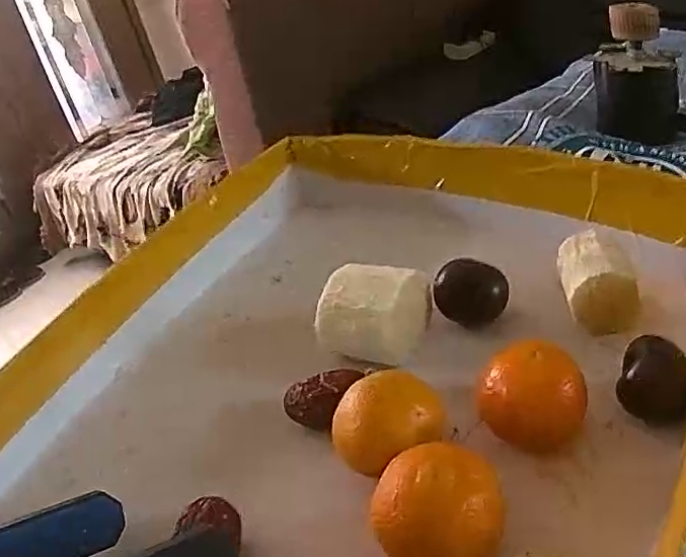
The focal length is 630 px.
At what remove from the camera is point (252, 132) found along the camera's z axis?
1.340 meters

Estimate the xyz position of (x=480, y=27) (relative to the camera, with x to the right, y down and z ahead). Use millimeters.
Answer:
(373, -720, 1624)

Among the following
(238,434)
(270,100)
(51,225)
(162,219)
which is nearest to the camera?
(238,434)

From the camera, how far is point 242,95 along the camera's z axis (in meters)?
1.293

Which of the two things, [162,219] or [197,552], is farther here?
[162,219]

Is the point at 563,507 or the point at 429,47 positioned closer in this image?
the point at 563,507

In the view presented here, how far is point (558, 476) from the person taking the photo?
0.570 ft

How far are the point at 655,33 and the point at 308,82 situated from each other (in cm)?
105.5

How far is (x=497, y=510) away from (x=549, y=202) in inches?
6.83

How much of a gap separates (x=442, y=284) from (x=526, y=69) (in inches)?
57.89

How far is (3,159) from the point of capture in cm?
270.1

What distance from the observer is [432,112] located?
133.6cm

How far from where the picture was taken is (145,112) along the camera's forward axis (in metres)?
2.746

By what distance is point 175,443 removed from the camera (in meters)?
0.221

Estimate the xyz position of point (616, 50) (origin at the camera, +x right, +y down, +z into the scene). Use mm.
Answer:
(187, -171, 391)

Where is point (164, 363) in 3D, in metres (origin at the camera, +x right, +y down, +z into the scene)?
(-0.078, 0.035, 0.263)

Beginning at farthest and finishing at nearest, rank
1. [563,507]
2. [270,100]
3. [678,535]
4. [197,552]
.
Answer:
[270,100] → [563,507] → [197,552] → [678,535]

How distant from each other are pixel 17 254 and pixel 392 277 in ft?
9.996

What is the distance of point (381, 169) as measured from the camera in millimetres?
326

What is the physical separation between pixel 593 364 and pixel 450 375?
0.053 metres

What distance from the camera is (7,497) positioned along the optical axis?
0.705 ft

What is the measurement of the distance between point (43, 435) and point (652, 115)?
39.4cm

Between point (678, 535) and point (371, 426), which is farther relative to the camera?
point (371, 426)
